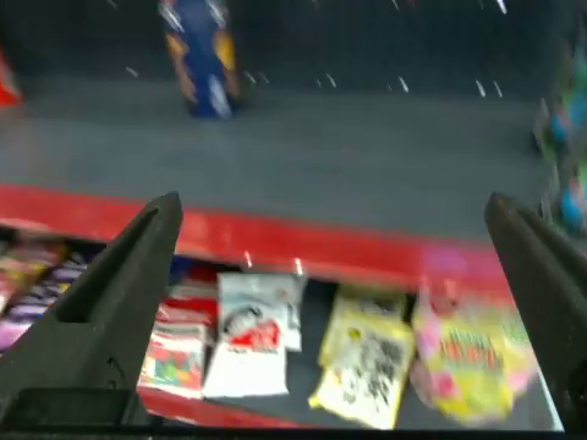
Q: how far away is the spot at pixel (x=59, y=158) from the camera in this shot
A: 47 cm or so.
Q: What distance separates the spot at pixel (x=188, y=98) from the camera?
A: Approximately 50 cm.
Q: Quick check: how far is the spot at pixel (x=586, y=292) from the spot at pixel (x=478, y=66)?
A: Roughly 51 cm.
